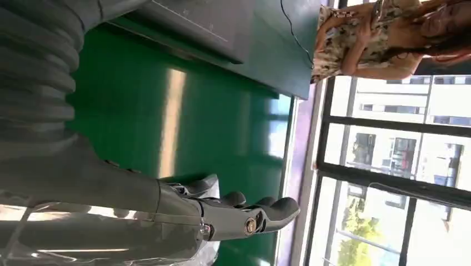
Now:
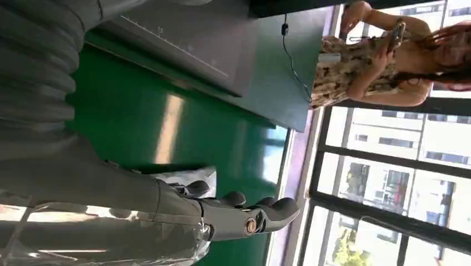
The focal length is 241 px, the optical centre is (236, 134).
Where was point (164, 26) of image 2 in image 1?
out of view
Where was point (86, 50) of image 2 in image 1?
hidden
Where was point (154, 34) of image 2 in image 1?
out of view
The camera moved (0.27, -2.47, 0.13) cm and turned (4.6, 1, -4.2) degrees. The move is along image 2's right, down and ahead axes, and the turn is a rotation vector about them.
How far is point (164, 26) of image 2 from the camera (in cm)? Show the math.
Match in image 1: out of view, so can't triangulate
Depth by eye ≈ 31.7 cm
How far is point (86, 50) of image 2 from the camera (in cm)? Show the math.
Match in image 1: hidden, so can't triangulate
Depth by eye ≈ 31.2 cm
